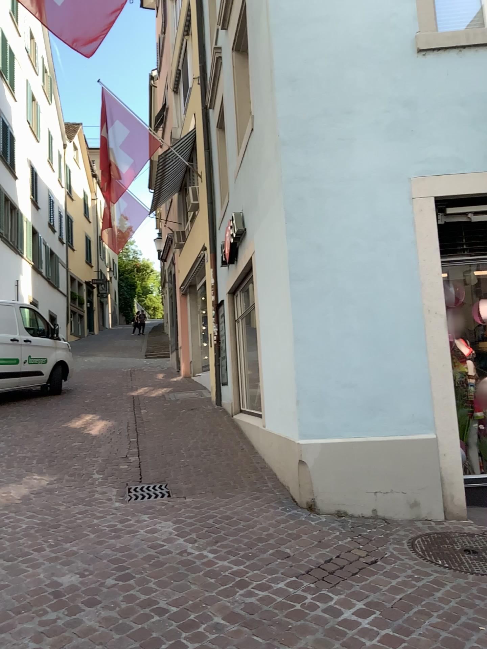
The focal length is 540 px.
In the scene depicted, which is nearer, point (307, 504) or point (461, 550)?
point (461, 550)

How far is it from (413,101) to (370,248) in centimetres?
128

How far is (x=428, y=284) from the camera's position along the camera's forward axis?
13.9ft

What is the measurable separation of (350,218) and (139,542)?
2853mm

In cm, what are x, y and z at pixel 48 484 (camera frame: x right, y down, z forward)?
(-174, 143, 479)

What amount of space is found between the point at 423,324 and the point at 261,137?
2.10m

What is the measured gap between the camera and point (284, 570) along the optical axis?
9.94ft

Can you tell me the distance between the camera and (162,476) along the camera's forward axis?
4.92 metres

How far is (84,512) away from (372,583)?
220 cm

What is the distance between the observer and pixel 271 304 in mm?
4801

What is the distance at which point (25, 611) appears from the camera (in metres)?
2.63

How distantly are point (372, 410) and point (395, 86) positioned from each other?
8.69ft

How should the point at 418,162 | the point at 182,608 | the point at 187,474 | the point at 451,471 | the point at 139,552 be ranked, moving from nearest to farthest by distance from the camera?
1. the point at 182,608
2. the point at 139,552
3. the point at 451,471
4. the point at 418,162
5. the point at 187,474

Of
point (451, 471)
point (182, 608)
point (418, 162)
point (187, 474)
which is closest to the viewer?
point (182, 608)

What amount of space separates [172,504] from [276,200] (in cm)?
257

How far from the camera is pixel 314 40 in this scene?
14.9 ft

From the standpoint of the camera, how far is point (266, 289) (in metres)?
4.90

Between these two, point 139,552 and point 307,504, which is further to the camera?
point 307,504

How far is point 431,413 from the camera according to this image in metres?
4.15

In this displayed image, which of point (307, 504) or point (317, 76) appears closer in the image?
point (307, 504)

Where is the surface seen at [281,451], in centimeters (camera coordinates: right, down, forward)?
(32, 112, 472)

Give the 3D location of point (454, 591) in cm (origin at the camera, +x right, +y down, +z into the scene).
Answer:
(109, 139, 280)

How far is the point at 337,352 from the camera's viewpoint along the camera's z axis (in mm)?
4230
